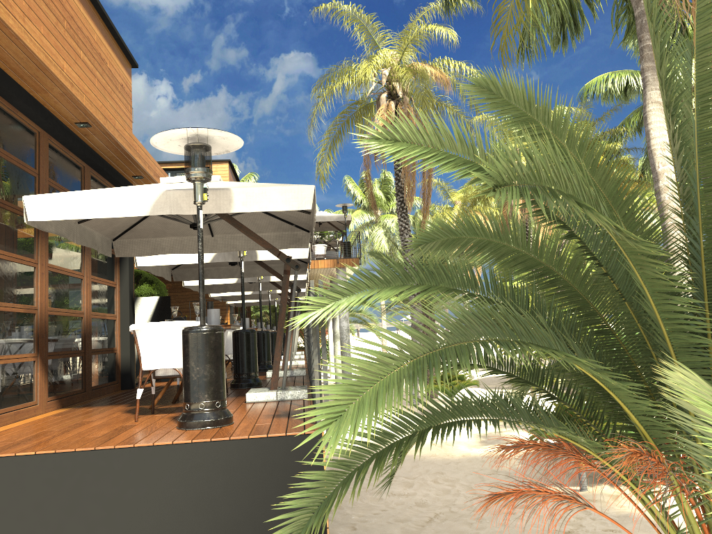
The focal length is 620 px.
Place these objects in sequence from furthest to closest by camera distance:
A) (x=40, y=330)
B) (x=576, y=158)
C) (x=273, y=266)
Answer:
(x=273, y=266), (x=40, y=330), (x=576, y=158)

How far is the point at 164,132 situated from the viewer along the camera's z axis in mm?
4512

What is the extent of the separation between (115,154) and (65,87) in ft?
6.95

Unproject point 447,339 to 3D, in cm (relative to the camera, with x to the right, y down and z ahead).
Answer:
(44, 40, 294)

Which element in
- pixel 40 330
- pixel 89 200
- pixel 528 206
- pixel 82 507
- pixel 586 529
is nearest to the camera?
pixel 528 206

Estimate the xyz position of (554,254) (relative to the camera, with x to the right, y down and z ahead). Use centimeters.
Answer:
(148, -1, 460)

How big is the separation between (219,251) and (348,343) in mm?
15723

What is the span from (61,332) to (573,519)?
628 centimetres

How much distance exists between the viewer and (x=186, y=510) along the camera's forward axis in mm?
3816

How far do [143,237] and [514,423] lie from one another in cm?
535

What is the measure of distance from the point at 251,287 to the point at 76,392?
24.0 feet

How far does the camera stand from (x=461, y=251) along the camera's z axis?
16.9ft

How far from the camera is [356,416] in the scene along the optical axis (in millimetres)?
2593

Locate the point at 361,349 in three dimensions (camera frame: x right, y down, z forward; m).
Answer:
(0.02, 0.42, 2.76)

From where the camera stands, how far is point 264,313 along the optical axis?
38.1m

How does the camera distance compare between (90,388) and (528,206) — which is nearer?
(528,206)

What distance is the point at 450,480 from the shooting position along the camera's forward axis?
32.6ft

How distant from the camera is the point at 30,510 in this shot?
12.3ft

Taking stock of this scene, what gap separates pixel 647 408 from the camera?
3.23m

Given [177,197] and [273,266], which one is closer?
[177,197]

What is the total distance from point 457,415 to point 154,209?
3.05 metres

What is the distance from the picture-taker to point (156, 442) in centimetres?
387

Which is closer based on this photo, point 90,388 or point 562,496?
point 562,496
